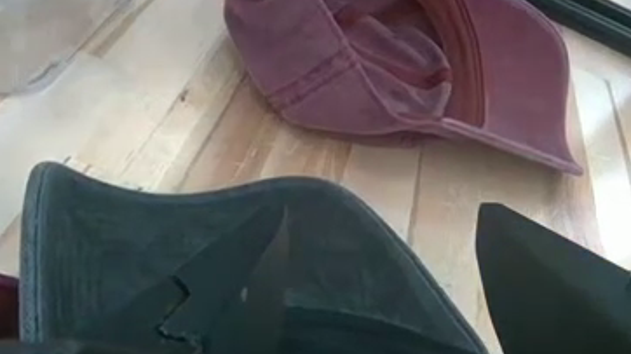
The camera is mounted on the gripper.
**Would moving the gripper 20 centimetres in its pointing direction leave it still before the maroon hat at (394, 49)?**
yes

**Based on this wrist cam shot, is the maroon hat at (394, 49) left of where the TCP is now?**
no

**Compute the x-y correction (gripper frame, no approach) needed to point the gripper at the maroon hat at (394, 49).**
3.4 centimetres to the right and 3.2 centimetres down

